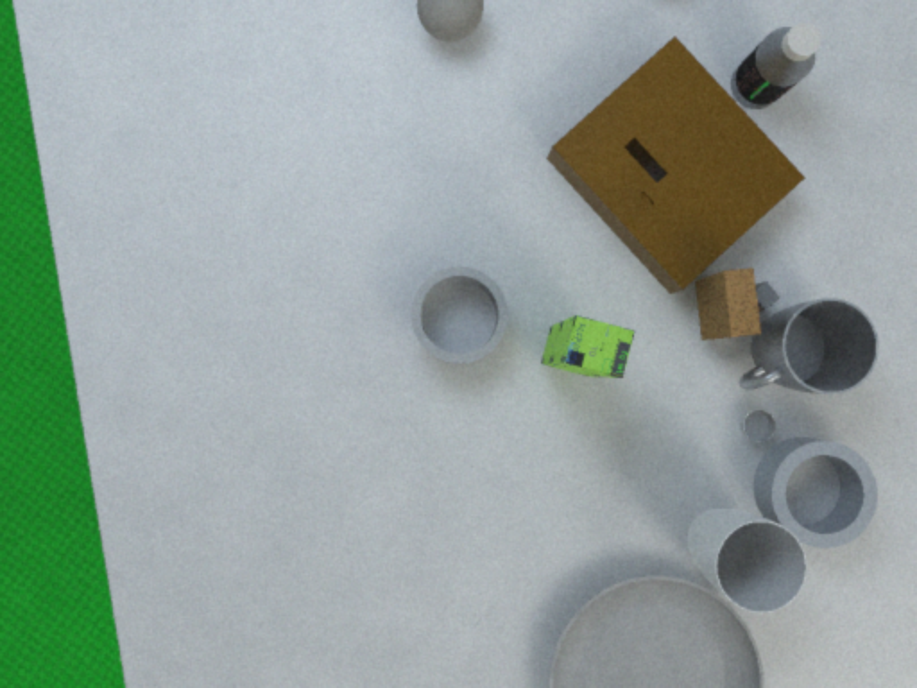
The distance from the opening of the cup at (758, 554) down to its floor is 11.3 centimeters.
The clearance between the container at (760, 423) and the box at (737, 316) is 7.6 centimeters.
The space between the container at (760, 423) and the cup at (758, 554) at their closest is 7.2 centimeters.
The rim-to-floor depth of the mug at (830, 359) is 9.1 centimeters.
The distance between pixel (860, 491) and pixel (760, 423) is 11.1 centimeters.
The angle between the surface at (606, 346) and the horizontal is 0 degrees.
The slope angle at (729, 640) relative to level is 27 degrees.
